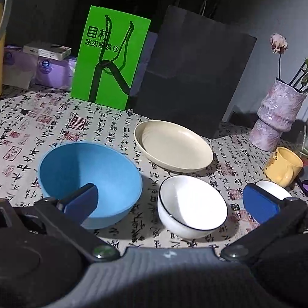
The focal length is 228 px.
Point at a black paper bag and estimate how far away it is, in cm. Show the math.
Pixel: (193, 73)
Edges: (149, 57), (236, 88)
Apparent size = sqrt((236 - 149)^2 + (88 - 57)^2) = 92 px
Physical size ≈ 26.1 cm
Depth = focal length * physical size / apparent size = 228 * 26.1 / 92 = 64.7 cm
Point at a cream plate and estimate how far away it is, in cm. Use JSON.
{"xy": [173, 146], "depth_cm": 58.5}
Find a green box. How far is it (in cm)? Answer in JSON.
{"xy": [111, 57], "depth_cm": 59.5}
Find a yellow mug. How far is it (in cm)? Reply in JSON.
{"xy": [284, 166], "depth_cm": 55.7}
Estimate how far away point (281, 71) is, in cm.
130.4
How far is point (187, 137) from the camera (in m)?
0.621
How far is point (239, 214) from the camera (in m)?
0.434
